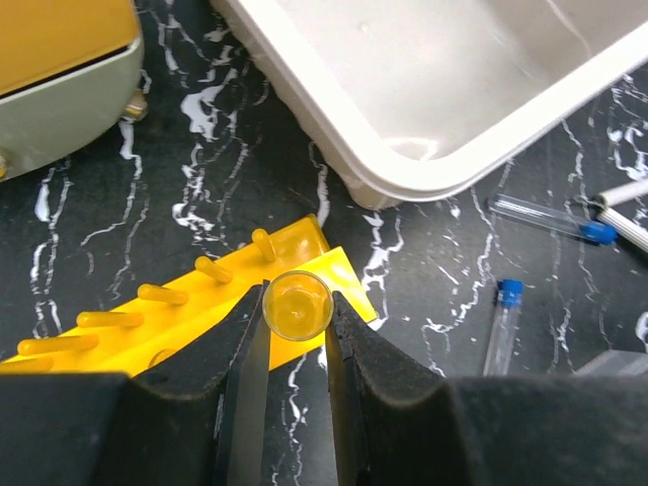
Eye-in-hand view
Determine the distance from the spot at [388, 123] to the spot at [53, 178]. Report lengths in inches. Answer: Roughly 9.6 in.
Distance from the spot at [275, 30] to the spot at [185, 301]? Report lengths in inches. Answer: Roughly 5.1 in.
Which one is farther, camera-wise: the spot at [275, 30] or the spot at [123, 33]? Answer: The spot at [123, 33].
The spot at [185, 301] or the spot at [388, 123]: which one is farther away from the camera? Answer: The spot at [388, 123].
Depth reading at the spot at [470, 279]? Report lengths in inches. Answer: Roughly 11.9 in.
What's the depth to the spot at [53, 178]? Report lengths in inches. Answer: Roughly 12.0 in.
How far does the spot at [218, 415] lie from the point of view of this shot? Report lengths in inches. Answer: Roughly 2.6 in.
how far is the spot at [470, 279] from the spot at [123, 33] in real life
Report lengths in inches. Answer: Roughly 10.0 in.
